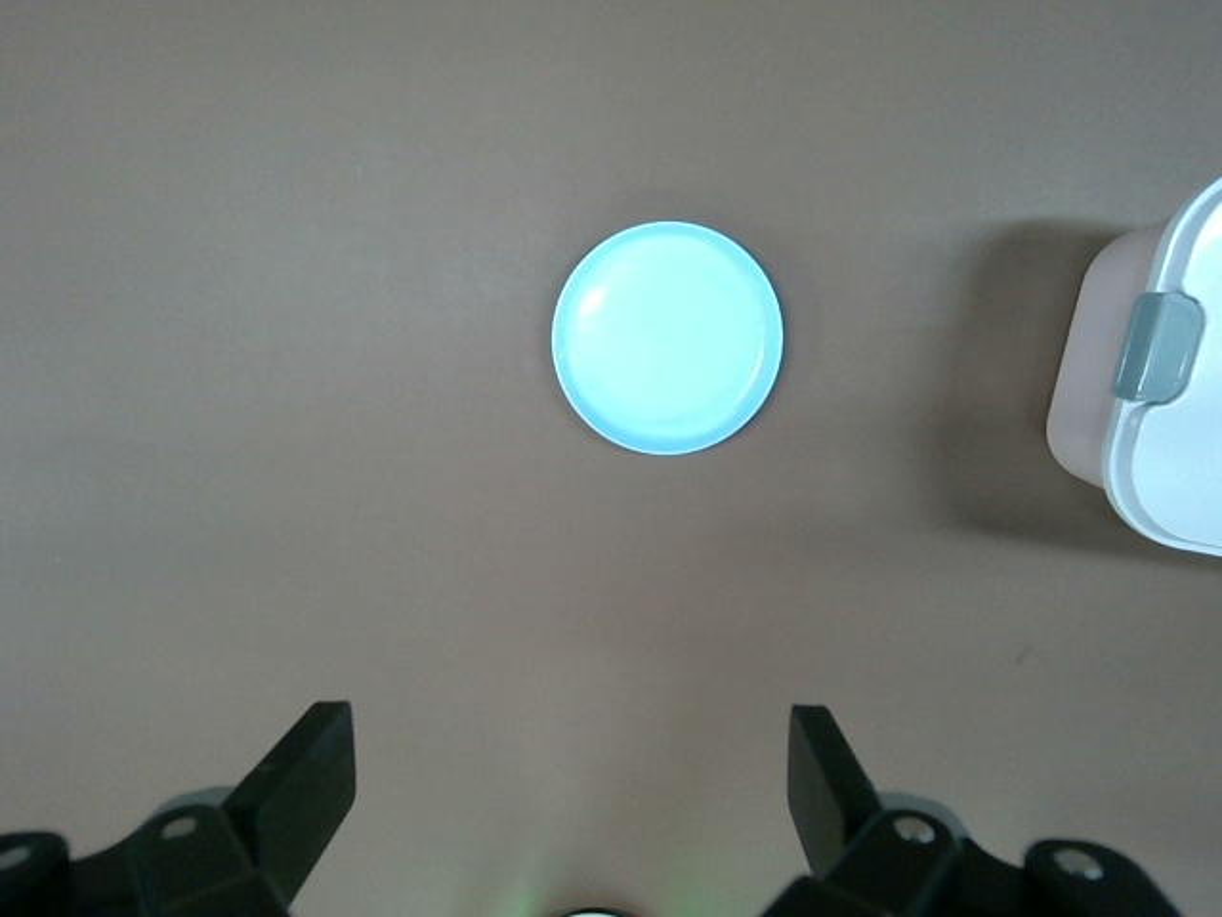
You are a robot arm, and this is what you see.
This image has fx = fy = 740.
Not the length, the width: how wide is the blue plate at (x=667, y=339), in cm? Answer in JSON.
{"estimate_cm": 18.5}
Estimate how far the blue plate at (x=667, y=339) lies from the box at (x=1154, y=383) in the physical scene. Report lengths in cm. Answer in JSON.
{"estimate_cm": 33.2}
